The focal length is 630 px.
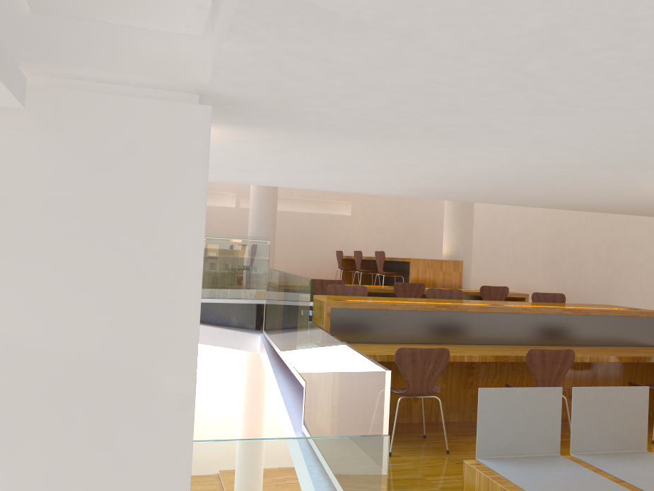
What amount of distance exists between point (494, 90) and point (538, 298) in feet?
18.2

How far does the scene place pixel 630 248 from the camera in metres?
8.03

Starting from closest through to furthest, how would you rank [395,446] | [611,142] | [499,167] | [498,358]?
[611,142] < [499,167] < [395,446] < [498,358]

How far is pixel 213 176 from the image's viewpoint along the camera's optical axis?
2.52 meters

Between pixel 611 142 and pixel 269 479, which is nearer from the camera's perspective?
pixel 611 142

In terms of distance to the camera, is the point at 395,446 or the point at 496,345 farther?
the point at 496,345

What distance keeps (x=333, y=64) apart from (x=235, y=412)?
11.0 meters

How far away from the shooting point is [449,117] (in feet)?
4.24

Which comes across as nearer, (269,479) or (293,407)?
(269,479)

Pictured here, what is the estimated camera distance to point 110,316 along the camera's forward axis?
3.70ft

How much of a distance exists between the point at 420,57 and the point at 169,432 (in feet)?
2.57

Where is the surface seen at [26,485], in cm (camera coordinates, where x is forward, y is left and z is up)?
(109, 51, -41)

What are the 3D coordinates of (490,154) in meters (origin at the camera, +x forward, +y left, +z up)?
(1.71, -0.44, 0.25)

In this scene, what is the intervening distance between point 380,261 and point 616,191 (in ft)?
21.5

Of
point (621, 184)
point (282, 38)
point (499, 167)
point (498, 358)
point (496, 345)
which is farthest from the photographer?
point (496, 345)

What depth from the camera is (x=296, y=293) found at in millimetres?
5400

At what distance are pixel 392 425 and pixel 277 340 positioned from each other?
6.53 feet

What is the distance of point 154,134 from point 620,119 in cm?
90

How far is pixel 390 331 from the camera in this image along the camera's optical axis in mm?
4934

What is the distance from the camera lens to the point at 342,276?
11405mm

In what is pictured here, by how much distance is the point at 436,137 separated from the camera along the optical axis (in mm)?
1507

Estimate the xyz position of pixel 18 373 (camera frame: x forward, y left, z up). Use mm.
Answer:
(1087, 528, -218)

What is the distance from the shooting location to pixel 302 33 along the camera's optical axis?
0.85 m
